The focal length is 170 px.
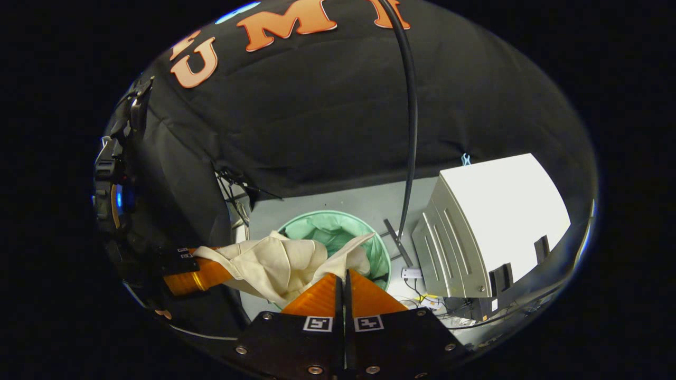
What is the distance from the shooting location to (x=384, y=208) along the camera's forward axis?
102.8 centimetres

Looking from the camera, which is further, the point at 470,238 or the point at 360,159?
the point at 360,159

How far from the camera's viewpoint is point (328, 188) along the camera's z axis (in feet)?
3.770

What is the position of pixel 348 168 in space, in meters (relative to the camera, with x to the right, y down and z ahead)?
(0.058, -0.175, 1.001)

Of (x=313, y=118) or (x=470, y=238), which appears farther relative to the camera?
(x=313, y=118)

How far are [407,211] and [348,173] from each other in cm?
45.9

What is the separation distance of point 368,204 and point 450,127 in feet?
2.455

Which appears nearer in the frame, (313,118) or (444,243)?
(444,243)

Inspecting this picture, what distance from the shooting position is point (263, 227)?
1.144 meters

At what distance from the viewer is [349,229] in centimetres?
56.2

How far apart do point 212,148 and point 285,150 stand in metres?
0.473

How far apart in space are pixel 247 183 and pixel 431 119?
125.3cm

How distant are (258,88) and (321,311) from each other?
0.839 meters

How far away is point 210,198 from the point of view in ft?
2.869

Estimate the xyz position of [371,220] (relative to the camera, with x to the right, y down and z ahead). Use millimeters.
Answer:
(194, 188, 1003)

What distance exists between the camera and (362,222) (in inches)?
19.59

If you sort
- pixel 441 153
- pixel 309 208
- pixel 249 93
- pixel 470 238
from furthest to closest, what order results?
pixel 309 208, pixel 441 153, pixel 249 93, pixel 470 238

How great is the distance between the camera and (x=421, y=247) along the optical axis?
2.294 feet

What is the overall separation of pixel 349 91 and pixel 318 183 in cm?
69.3

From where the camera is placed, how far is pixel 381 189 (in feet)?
3.649

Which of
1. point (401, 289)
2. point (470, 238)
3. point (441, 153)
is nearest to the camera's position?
point (470, 238)

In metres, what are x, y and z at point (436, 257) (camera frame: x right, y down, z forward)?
(0.366, 0.271, 0.514)

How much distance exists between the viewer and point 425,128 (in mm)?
751
